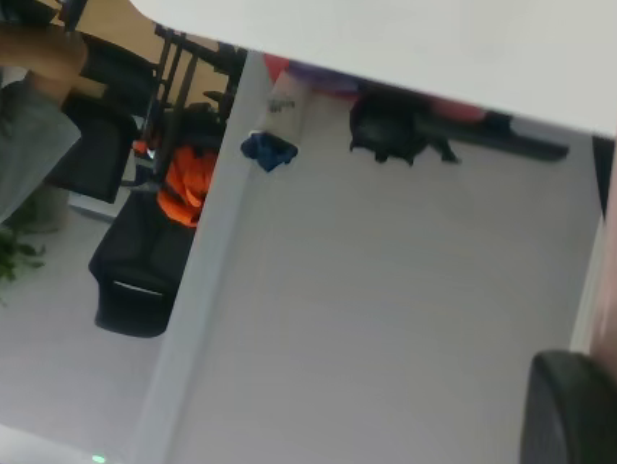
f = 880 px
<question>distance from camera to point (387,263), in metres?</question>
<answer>about 1.473 m</answer>
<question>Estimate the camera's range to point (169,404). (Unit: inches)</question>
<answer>about 58.5 in</answer>
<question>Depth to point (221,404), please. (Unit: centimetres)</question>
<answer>about 147.4 cm</answer>
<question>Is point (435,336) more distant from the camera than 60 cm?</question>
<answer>yes</answer>
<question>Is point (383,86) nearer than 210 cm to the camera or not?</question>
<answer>yes</answer>
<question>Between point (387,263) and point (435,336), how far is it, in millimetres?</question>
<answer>about 141 mm</answer>
